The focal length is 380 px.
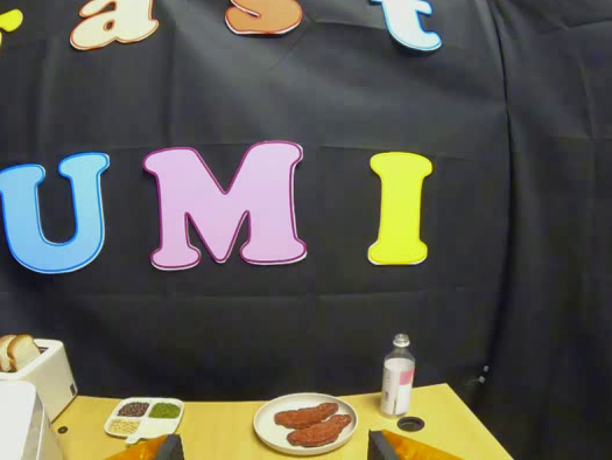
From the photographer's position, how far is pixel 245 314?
2.782 feet

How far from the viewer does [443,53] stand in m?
0.957

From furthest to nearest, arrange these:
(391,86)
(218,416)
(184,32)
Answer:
(391,86)
(184,32)
(218,416)

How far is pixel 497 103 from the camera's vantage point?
0.997 meters

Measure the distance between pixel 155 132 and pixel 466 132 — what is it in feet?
2.673

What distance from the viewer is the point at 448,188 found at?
0.948 metres

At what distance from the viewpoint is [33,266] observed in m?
0.731

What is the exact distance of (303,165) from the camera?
0.869 meters

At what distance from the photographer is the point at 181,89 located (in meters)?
0.798

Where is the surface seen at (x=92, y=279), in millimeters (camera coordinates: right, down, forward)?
(-498, 121, 772)

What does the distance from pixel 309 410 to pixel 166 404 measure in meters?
0.313

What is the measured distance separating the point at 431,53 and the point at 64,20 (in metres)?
1.021

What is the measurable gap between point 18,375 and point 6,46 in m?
0.952

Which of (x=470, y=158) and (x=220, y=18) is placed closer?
(x=220, y=18)

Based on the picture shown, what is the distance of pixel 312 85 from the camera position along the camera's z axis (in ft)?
2.861

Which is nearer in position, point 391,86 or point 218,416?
point 218,416

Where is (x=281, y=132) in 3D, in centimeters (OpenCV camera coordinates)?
(-5.3, -26.1, 85.7)

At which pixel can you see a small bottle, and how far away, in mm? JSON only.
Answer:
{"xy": [398, 374], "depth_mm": 649}
